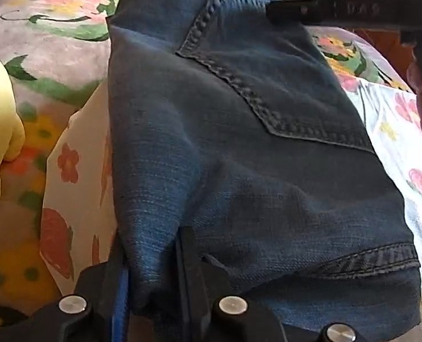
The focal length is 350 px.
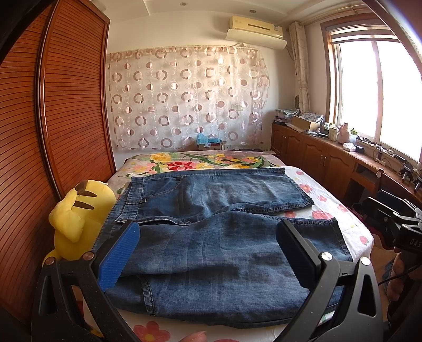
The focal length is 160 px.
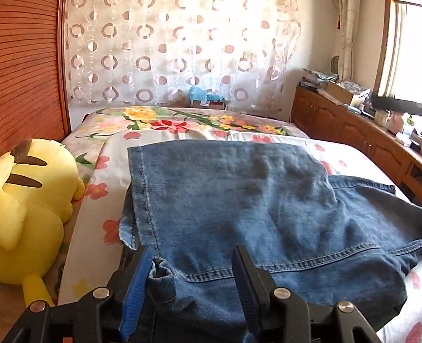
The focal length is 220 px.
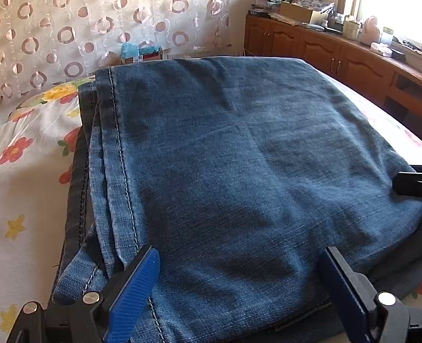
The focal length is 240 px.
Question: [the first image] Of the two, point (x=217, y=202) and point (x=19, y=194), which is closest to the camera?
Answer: point (x=217, y=202)

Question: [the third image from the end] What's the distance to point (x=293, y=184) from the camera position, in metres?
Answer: 0.491

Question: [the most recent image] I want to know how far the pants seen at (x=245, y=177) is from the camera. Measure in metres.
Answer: 0.127

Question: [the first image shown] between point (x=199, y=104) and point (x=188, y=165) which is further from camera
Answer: point (x=199, y=104)

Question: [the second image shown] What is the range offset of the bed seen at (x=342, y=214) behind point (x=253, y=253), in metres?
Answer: 0.097

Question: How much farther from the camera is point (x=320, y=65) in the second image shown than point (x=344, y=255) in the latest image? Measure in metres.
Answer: 1.260

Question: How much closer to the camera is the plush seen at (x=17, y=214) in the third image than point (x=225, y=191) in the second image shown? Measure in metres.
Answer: 0.176

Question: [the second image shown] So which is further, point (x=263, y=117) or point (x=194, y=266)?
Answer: point (x=263, y=117)

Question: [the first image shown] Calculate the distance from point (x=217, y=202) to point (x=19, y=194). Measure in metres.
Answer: 0.364

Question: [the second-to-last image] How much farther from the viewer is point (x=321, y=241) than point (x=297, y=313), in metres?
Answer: 0.150

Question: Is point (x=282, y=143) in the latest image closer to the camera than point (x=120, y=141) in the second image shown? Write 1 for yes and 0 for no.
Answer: 1

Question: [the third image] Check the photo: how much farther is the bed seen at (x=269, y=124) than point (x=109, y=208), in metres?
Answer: 1.252

